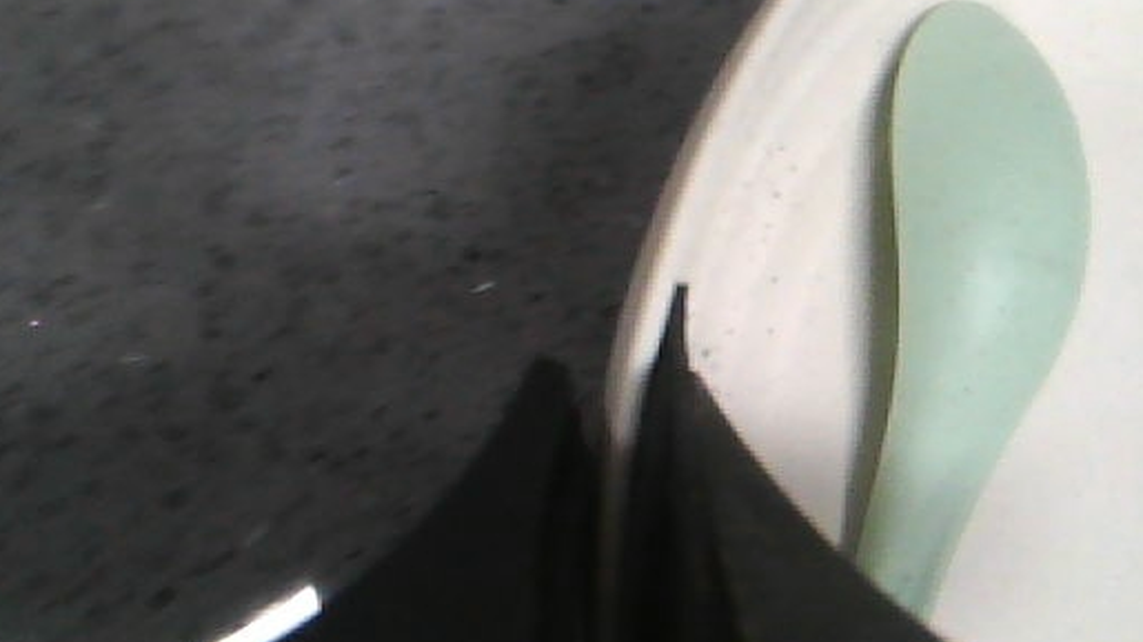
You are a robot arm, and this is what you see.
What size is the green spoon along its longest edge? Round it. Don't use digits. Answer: Three inches.
